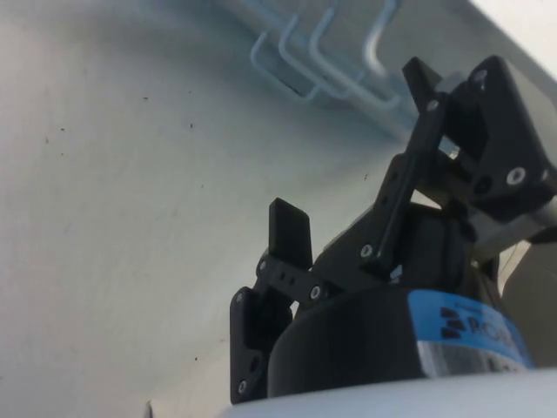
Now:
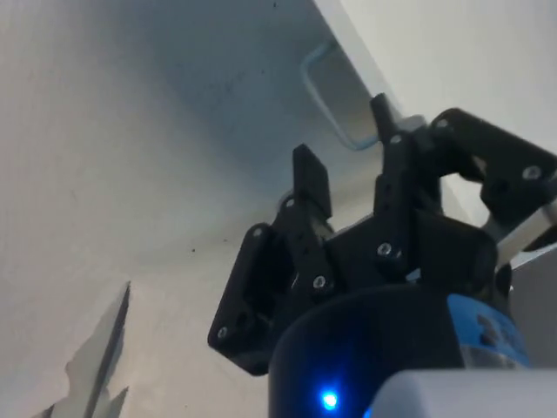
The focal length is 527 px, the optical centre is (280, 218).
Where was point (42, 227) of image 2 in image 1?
[57, 383]
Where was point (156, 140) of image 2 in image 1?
[125, 281]
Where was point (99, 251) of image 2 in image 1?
[112, 385]
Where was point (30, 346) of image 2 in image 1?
out of view
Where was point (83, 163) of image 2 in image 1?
[69, 322]
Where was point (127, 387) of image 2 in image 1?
out of view
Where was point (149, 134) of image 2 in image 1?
[117, 278]
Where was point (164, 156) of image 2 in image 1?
[138, 290]
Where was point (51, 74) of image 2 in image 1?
[14, 262]
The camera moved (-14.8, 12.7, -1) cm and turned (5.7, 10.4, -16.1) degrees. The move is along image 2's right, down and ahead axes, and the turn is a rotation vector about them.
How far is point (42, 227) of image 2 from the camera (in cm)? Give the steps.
Same point in image 1: (57, 383)
Lens distortion: small
Corrected for the turn = (57, 383) rotated by (-5.7, -10.4, 16.1) degrees = (-128, 370)
Shift in x = -128 - 42 = -170 px
Pixels from centre = -128 - 280 = -408 px
Depth = (focal length * move right - pixels from centre * move ahead) / shift = (527 * (-14.8) - (-408) * (-1)) / (-170) = (-7799.6 - 408) / (-170) = -8207.6 / (-170) = 48.3 cm
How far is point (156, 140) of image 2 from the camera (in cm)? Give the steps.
Same point in image 1: (125, 281)
Lens distortion: small
Corrected for the turn = (125, 281) rotated by (-5.7, -10.4, 16.1) degrees = (-8, 277)
Shift in x = -8 - 156 = -164 px
Pixels from centre = -8 - 280 = -288 px
Depth = (focal length * move right - pixels from centre * move ahead) / shift = (527 * (-14.8) - (-288) * (-1)) / (-164) = (-7799.6 - 288) / (-164) = -8087.6 / (-164) = 49.3 cm
